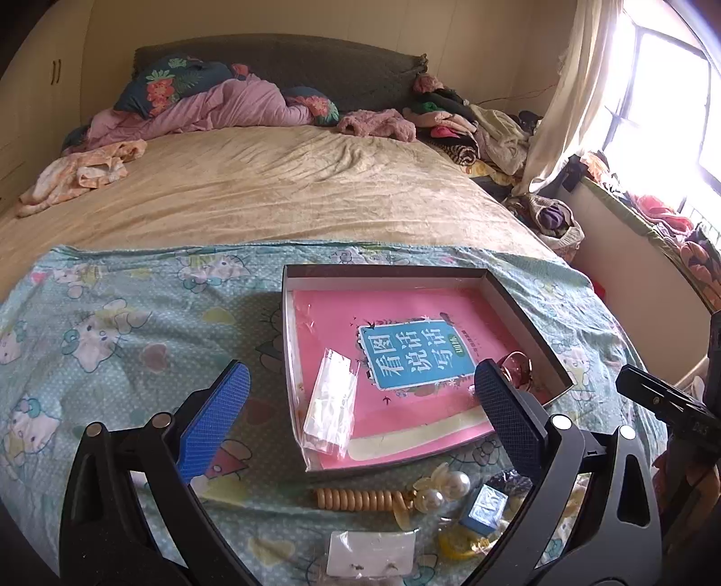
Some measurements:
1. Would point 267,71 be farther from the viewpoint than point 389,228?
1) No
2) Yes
2
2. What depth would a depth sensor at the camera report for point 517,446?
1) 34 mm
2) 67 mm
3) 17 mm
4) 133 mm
2
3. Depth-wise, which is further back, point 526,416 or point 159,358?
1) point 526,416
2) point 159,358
2
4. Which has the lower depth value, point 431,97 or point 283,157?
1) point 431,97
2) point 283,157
2
